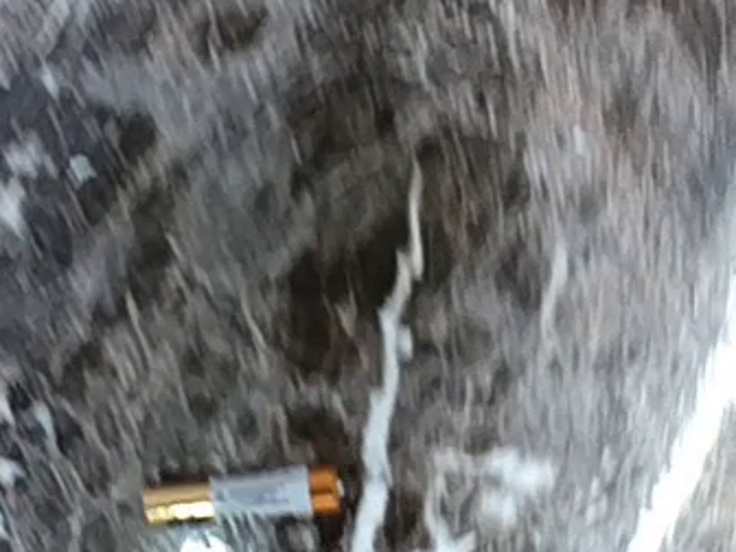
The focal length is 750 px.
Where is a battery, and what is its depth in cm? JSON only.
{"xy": [292, 491], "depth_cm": 16.4}
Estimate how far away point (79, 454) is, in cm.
17.3
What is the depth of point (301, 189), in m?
0.164
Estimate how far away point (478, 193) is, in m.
0.157
